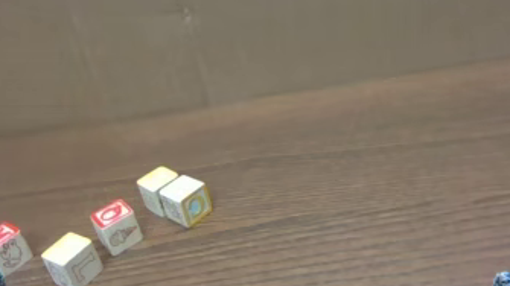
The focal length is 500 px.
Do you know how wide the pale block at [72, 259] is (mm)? 39
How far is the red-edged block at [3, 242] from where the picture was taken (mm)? 417
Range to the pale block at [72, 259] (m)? 0.379
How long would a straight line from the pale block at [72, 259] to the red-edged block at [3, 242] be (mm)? 82
